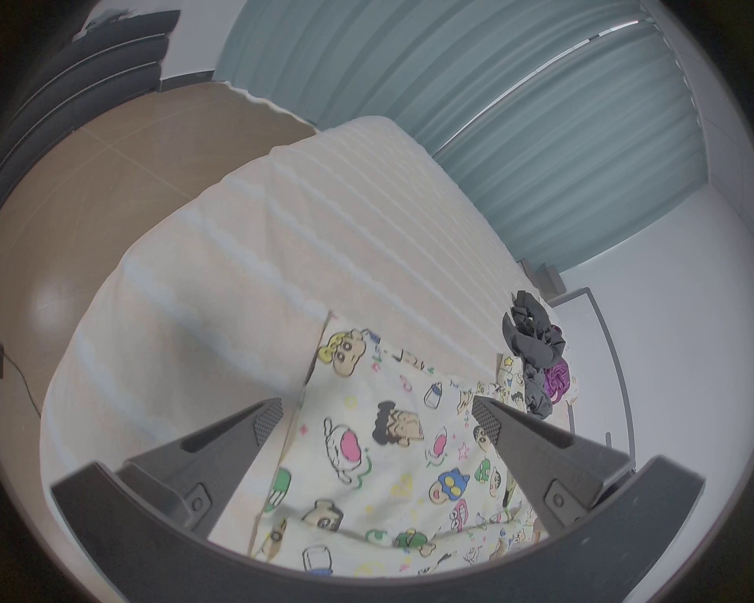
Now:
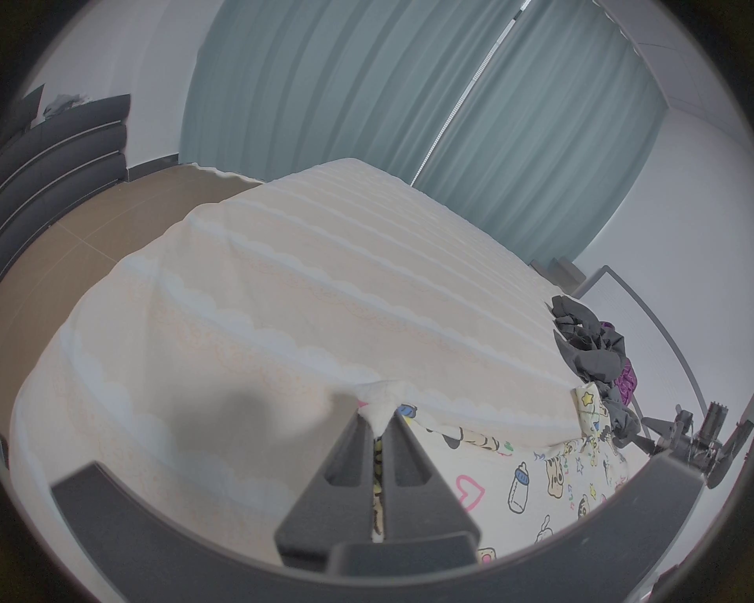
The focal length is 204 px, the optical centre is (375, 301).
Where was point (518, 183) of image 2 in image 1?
[532, 186]
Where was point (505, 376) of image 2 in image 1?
[444, 312]
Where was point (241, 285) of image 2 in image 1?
[308, 214]
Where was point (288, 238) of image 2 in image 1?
[332, 190]
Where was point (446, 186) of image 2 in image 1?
[464, 166]
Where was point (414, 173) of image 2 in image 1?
[438, 146]
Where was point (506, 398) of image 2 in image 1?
[439, 322]
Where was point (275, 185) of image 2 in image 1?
[322, 141]
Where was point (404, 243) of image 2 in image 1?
[406, 210]
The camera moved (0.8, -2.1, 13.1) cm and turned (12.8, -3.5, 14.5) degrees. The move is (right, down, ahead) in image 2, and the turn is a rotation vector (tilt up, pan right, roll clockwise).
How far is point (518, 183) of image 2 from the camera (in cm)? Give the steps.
Match in image 1: (532, 186)
Lens distortion: too large to triangulate
Depth: about 107.1 cm
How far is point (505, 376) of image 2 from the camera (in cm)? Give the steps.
Match in image 1: (444, 312)
Lens distortion: too large to triangulate
Depth: about 19.1 cm
